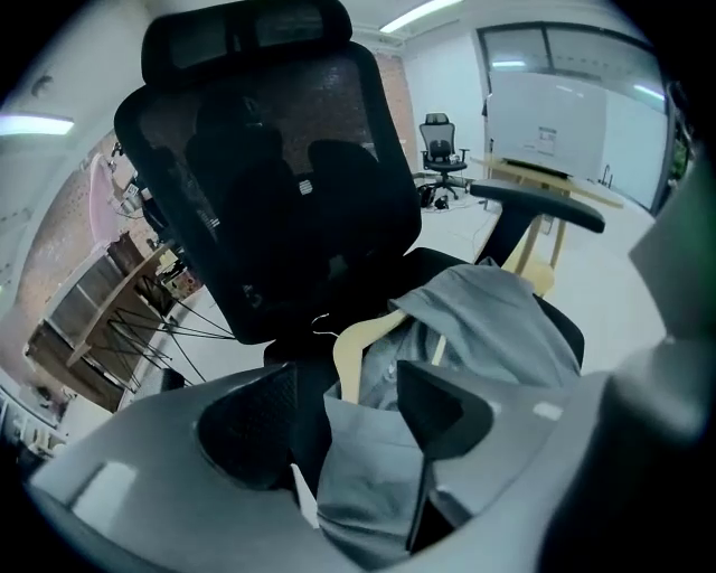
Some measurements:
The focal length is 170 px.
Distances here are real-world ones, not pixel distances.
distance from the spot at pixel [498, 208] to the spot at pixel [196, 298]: 13 ft
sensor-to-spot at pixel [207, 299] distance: 5 ft
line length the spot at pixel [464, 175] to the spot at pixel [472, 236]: 6 ft
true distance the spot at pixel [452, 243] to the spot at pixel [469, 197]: 4 ft
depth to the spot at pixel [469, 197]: 6 ft
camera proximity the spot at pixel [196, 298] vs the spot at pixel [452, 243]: the spot at pixel [452, 243]
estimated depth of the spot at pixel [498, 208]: 5 ft
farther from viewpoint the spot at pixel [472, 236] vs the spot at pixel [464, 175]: the spot at pixel [464, 175]
